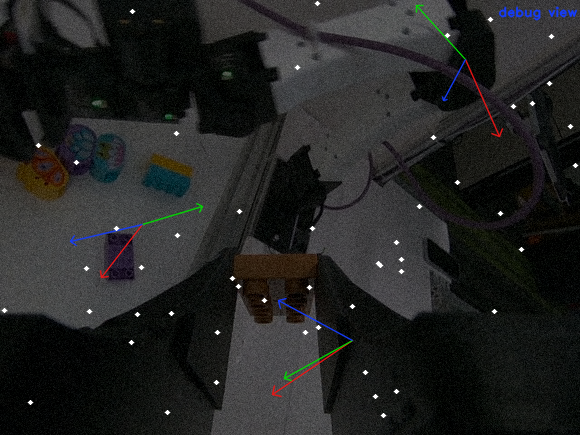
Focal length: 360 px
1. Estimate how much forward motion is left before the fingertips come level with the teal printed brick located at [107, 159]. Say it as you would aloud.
twenty-eight centimetres
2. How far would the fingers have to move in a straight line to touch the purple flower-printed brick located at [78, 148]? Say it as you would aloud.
forty-three centimetres
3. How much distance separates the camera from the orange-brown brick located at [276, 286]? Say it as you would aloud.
fourteen centimetres
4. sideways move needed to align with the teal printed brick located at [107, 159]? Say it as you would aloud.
twenty-four centimetres left
